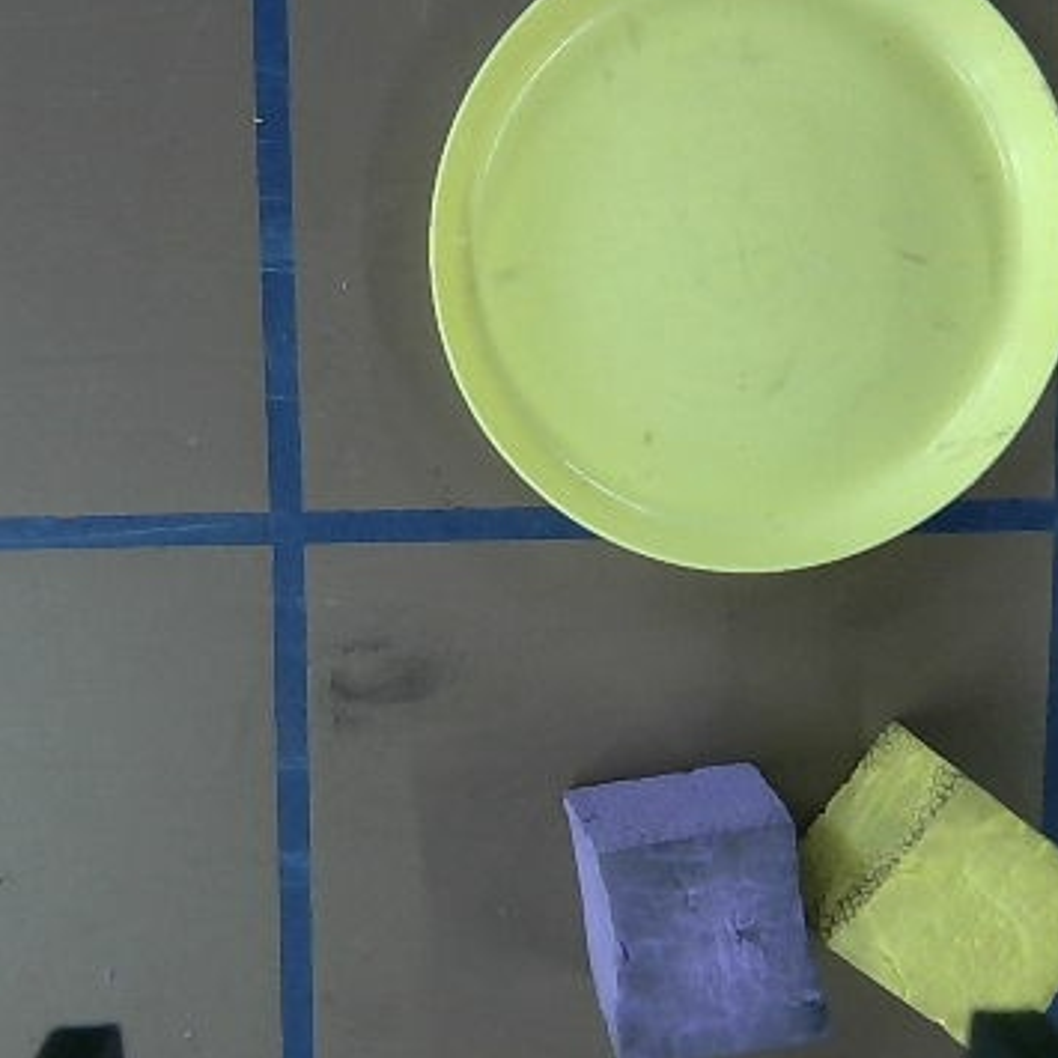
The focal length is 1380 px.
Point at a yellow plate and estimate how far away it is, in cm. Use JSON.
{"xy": [755, 233], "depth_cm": 40.4}
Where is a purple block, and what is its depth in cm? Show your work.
Pixel: (695, 913)
Edges: (673, 774), (718, 1057)
Size in the image = √((718 − 673)² + (1057 − 774)²) = 287 px
Real size ≈ 8.1 cm
Depth = focal length × real size ÷ size in the image = 1380 × 8.1 ÷ 287 = 38.9 cm
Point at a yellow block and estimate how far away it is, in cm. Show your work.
Pixel: (958, 886)
Edges: (879, 986), (1013, 810)
Size in the image = √((1013 − 879)² + (986 − 810)²) = 221 px
Real size ≈ 5.9 cm
Depth = focal length × real size ÷ size in the image = 1380 × 5.9 ÷ 221 = 36.8 cm
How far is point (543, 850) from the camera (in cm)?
42.8
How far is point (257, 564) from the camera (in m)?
0.417
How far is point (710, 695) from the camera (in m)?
0.422
